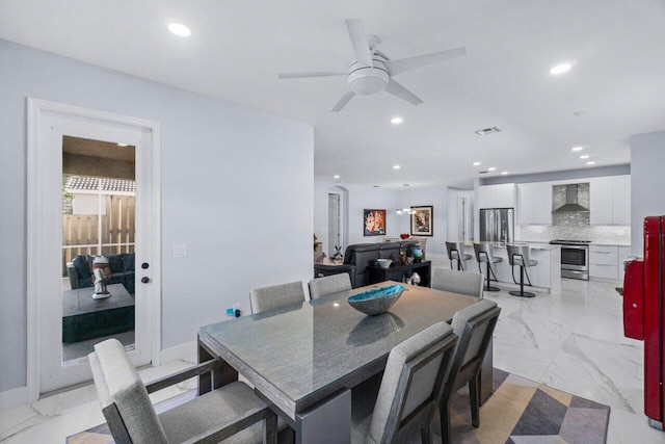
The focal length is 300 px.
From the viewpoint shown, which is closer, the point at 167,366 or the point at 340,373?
the point at 340,373

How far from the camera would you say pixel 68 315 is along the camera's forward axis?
245 cm

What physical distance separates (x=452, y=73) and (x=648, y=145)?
381 centimetres

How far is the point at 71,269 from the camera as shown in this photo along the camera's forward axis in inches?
96.8

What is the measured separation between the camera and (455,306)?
7.09 ft

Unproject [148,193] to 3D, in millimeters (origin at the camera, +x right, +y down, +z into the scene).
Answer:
(-1700, -259, 2773)

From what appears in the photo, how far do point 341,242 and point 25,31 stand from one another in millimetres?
8529

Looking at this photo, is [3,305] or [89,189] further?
[89,189]

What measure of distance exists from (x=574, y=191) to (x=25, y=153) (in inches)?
375

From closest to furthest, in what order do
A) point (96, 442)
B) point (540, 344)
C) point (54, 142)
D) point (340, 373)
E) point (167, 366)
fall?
1. point (340, 373)
2. point (96, 442)
3. point (54, 142)
4. point (167, 366)
5. point (540, 344)

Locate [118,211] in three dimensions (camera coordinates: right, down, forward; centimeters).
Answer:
(-190, -9, 267)

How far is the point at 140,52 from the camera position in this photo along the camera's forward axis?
2.30 metres

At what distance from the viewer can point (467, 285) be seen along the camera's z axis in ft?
8.72

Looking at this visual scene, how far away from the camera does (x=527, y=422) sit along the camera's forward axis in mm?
2045

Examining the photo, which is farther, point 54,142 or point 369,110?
point 369,110

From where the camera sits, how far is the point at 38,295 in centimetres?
227

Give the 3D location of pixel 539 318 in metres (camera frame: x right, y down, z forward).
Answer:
(2.88, 1.34, 4.18)

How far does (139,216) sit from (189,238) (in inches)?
18.3

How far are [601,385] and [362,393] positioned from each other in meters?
2.31

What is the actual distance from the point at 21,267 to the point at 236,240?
5.37ft

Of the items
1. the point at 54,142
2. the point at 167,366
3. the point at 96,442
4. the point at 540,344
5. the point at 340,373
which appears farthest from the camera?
the point at 540,344

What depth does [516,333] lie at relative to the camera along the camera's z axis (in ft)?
12.0

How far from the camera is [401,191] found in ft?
39.2
